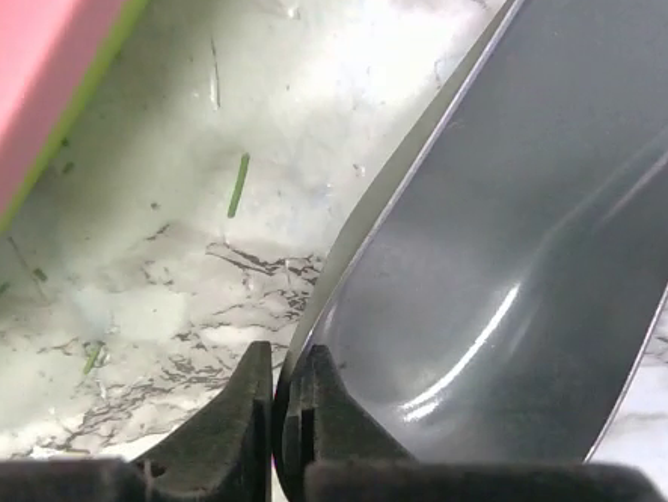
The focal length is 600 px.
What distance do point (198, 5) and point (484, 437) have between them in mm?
140

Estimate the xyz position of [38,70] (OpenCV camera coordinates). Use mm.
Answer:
(-42, -26, 84)

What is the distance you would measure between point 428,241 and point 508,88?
0.134ft

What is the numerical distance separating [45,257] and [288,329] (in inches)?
3.06

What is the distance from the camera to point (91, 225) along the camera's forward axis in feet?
0.579

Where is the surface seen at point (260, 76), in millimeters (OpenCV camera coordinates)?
(-21, -49, 168)

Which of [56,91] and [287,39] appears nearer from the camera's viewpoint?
[56,91]

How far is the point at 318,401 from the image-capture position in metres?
0.101

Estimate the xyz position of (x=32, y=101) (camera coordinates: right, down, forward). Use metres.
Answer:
(-0.045, -0.022, 0.087)

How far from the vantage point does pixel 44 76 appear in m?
0.086

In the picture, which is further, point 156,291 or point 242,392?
point 156,291

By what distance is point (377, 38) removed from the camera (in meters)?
0.165

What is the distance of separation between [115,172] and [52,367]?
6.6cm

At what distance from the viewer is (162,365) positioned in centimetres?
18.3

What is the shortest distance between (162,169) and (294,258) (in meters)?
0.047

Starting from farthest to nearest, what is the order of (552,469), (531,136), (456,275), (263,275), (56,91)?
(263,275) → (456,275) → (531,136) → (56,91) → (552,469)

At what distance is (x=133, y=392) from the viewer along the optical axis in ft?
0.607

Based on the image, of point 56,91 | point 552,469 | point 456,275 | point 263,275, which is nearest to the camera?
point 552,469

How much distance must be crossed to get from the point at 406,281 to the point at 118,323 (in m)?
0.092

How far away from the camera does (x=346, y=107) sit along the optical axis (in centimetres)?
16.8

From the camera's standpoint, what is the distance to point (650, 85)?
4.83 inches

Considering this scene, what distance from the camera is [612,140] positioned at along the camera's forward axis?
12.8 centimetres

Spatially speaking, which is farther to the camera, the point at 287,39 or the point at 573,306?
the point at 287,39
